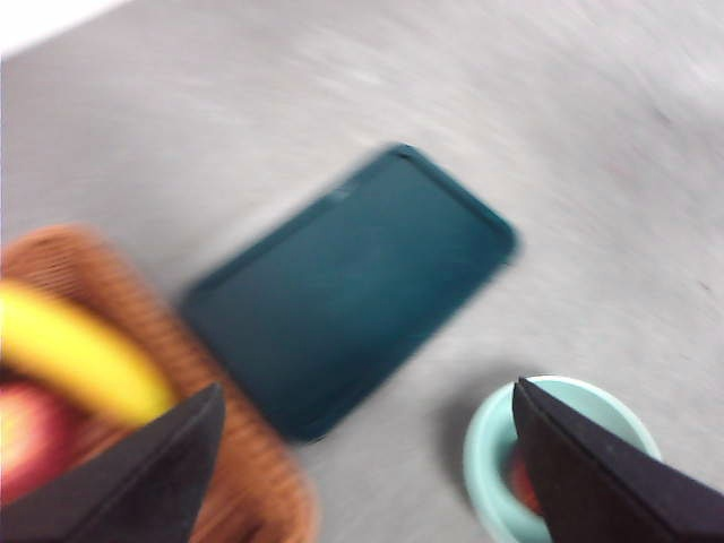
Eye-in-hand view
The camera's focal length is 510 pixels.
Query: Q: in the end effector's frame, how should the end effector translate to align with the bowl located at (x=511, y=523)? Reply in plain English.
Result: The planar move that aligns the end effector with the bowl located at (x=511, y=523) is 95 millimeters right and 213 millimeters down.
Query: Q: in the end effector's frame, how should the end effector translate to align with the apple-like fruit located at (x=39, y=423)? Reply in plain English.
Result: The planar move that aligns the end effector with the apple-like fruit located at (x=39, y=423) is 198 millimeters left and 121 millimeters down.
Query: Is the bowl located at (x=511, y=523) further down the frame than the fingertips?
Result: Yes.
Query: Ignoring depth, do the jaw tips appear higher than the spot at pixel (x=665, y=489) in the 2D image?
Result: Yes.
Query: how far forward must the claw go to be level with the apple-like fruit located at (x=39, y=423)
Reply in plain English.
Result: The axial distance from the jaws to the apple-like fruit located at (x=39, y=423) is 151 millimeters.
